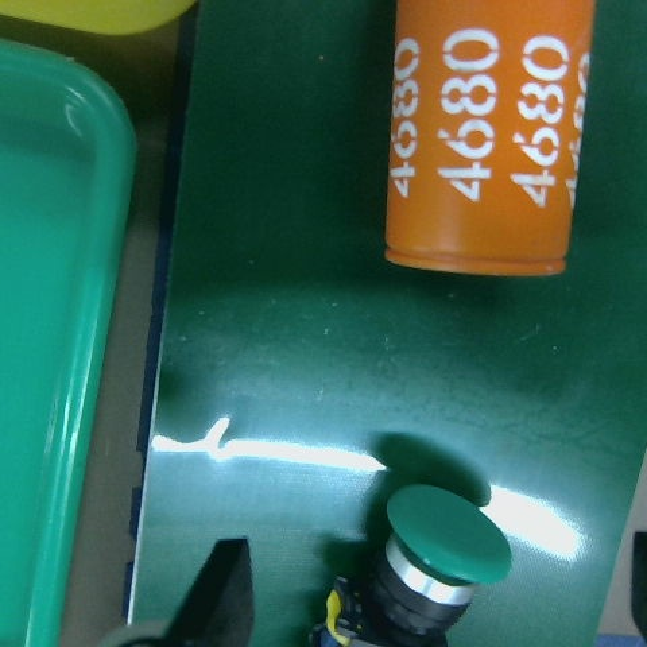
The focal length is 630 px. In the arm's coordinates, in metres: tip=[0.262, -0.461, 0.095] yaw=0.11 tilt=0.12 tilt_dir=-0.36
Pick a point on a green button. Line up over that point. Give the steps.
Green button: pixel (437, 525)
Going straight down, the gripper lands at: (428, 523)
Gap right in the picture ≈ 0.003 m
Gap up in the picture ≈ -0.002 m
Picture right, in the arm's axes = (cos(yaw), sin(yaw)) = (cos(0.11), sin(0.11)) = (0.994, 0.110)
Picture up, in the arm's axes = (-sin(yaw), cos(yaw)) = (-0.110, 0.994)
Move = gap right × picture right + gap up × picture up = 0.003 × (0.994, 0.110) + (-0.002) × (-0.110, 0.994) = (0.003, -0.002) m
New position = tip + move = (0.262, -0.461) + (0.003, -0.002) = (0.265, -0.463) m
Distance to move = √(0.003² + (-0.002)²) = 0.004 m
Lined up to begin with (within 0.02 m)? 0.004 < 0.02, so yes
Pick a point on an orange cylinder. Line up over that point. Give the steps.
Orange cylinder: pixel (488, 97)
Going straight down, the gripper lands at: (428, 523)
Gap right in the picture ≈ 0.010 m
Gap up in the picture ≈ 0.109 m
Picture right, in the arm's axes = (cos(yaw), sin(yaw)) = (cos(0.11), sin(0.11)) = (0.994, 0.110)
Picture up, in the arm's axes = (-sin(yaw), cos(yaw)) = (-0.110, 0.994)
Move = gap right × picture right + gap up × picture up = 0.010 × (0.994, 0.110) + 0.109 × (-0.110, 0.994) = (-0.002, 0.109) m
New position = tip + move = (0.262, -0.461) + (-0.002, 0.109) = (0.260, -0.352) m
Distance to move = √((-0.002)² + 0.109²) = 0.109 m
Lined up to begin with (within 0.02 m)? 0.109 ≥ 0.02, so no
